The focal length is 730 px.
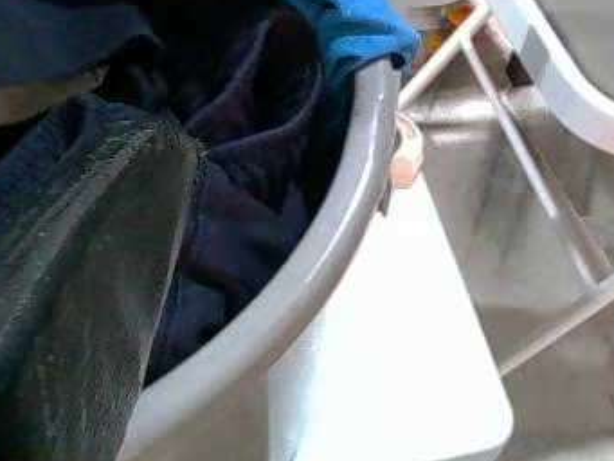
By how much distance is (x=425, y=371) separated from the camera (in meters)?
0.564

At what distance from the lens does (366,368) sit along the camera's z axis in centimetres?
56.4

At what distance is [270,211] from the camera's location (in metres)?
0.230

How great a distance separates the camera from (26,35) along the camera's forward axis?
19.4cm

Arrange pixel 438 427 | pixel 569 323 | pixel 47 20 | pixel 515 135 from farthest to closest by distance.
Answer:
pixel 515 135, pixel 569 323, pixel 438 427, pixel 47 20

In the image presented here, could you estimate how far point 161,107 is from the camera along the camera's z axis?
25.0 cm

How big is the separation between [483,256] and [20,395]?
3.035 ft

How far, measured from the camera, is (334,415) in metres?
0.537

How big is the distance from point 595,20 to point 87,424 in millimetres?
617

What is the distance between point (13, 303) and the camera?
66 millimetres

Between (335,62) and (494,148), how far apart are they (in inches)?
33.92

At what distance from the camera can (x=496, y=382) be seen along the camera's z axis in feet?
1.816

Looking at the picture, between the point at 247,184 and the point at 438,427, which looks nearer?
the point at 247,184

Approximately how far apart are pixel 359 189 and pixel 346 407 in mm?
353

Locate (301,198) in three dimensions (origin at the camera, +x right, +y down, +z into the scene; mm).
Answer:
(-1, -10, 240)

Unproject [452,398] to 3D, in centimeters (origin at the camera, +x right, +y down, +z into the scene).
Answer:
(11.1, 12.6, 54.9)

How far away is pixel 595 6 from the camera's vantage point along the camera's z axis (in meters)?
0.608

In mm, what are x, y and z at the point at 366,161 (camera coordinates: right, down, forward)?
(19, -22, 226)

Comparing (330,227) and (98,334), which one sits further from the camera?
(330,227)

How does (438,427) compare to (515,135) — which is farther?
(515,135)

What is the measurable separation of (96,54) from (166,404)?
101mm

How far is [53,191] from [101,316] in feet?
0.046

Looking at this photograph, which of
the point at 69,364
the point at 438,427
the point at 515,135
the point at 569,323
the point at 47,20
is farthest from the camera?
the point at 515,135
